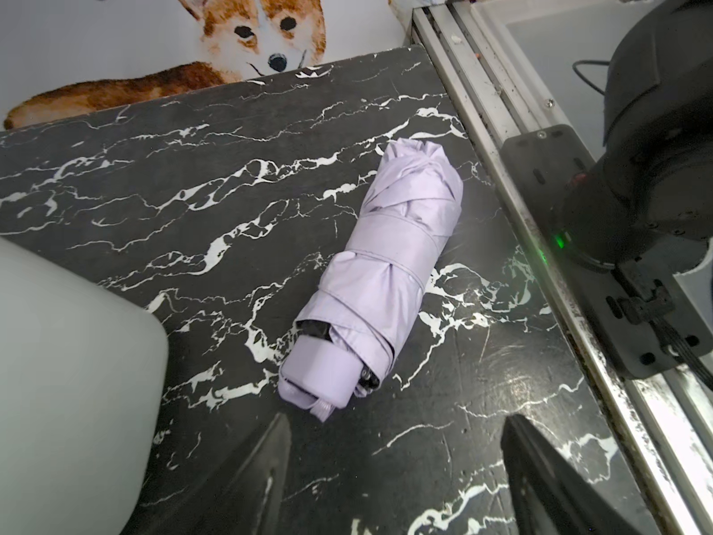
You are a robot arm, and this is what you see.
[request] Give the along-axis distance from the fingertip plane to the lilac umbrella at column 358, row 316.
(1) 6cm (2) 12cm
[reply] 1
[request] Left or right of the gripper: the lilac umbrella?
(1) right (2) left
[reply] 2
